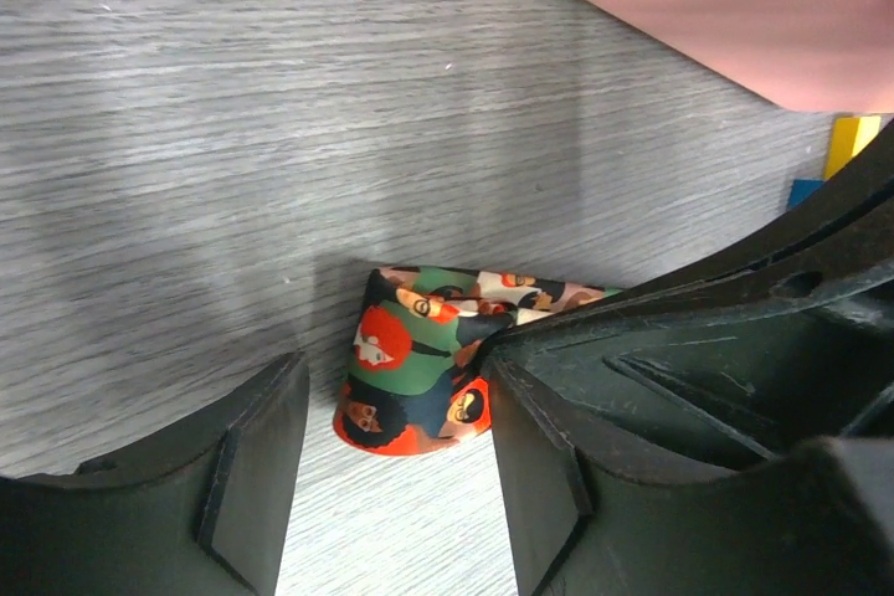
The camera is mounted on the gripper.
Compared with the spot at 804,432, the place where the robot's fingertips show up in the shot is higher.
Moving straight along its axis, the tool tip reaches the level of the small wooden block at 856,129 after 0.181 m.
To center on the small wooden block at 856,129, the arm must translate right.
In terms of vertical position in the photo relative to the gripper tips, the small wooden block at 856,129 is further up.
